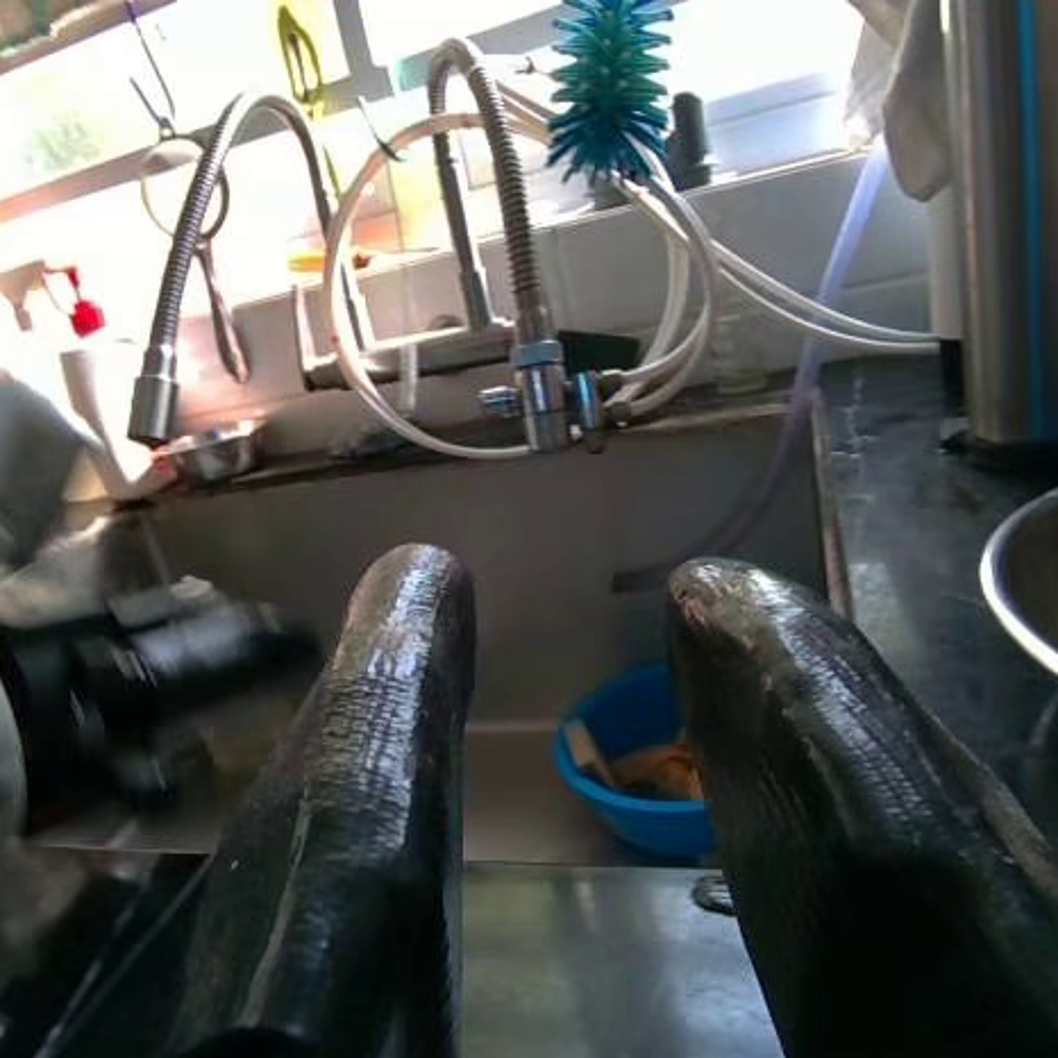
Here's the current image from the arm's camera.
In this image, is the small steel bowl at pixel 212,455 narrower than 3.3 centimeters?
No.

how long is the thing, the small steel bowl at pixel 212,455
7.3 centimeters.

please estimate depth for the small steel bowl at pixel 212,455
71.1 centimeters.

